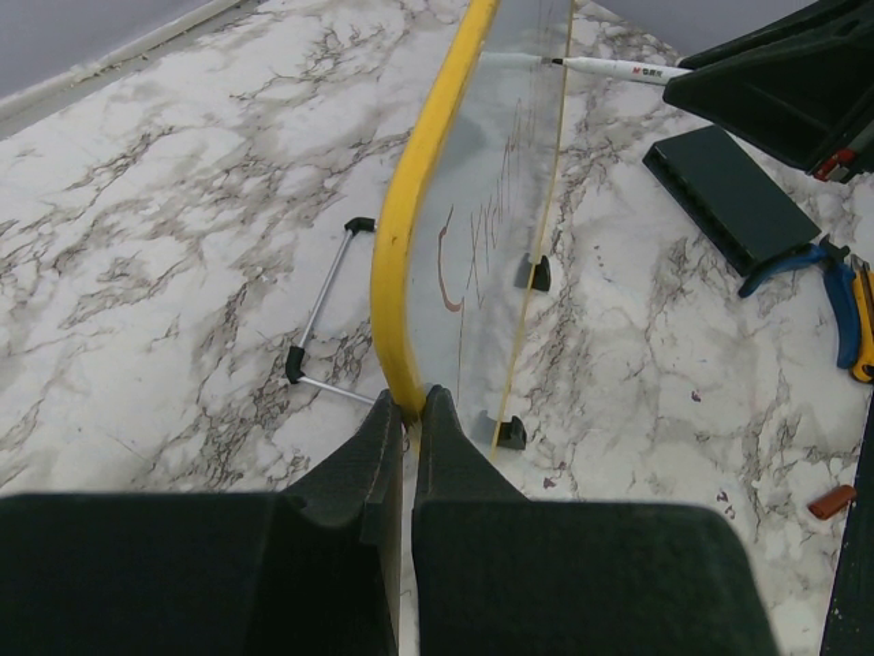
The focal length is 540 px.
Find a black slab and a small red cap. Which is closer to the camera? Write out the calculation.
Black slab: pixel (731, 198), depth: about 51.8 cm
Small red cap: pixel (829, 502), depth: about 40.1 cm
Comparison: 40.1 < 51.8
Answer: small red cap
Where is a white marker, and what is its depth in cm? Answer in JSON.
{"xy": [615, 66], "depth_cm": 28.8}
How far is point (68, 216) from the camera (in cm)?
39.4
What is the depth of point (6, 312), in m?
0.352
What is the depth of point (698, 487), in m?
0.392
